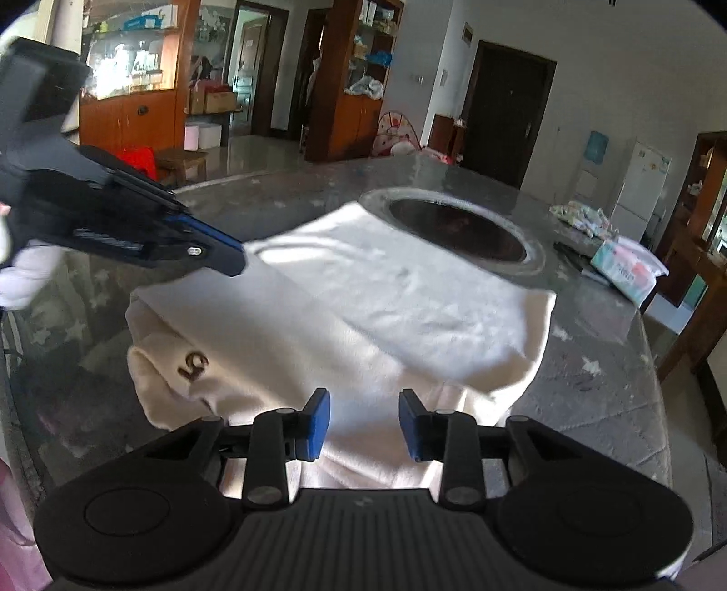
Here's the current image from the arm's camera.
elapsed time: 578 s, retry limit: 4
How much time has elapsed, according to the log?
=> 578 s
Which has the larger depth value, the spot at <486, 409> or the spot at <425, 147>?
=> the spot at <425, 147>
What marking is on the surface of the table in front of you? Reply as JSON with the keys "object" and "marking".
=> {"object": "table", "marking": "pale star-like shapes"}
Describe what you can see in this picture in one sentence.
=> A white cloth lies partly bunched up on a dark, glossy table with a round inset, with black gripper parts in the foreground and a room with wooden cabinets and doors behind.
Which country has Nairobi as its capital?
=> Kenya
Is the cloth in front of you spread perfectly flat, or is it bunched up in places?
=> Bunched up in places
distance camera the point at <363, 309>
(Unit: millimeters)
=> 270 mm
